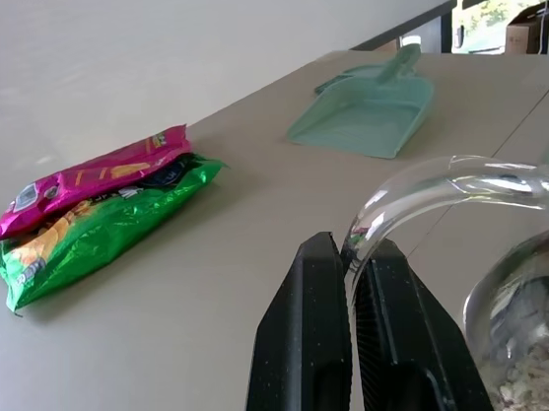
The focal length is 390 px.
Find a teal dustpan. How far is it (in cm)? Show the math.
Location: (345, 110)
Edge pixels: (315, 145), (432, 84)
Apparent span = sqrt((432 - 315)^2 + (145 - 84)^2) = 132 px
Real span: about 14.7 cm
Distance = focal length * real span / apparent span = 390 * 14.7 / 132 = 43.4 cm
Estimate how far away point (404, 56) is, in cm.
49.4
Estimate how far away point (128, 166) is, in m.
0.39
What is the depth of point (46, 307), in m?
0.29
